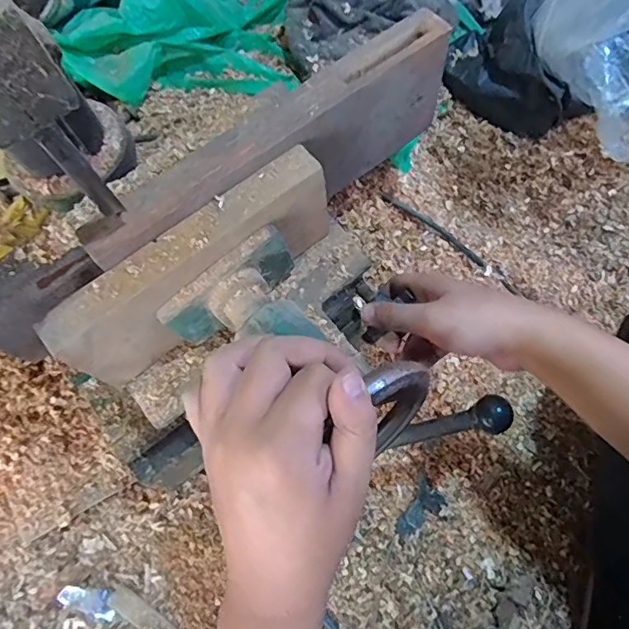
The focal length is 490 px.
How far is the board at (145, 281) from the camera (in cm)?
36.0
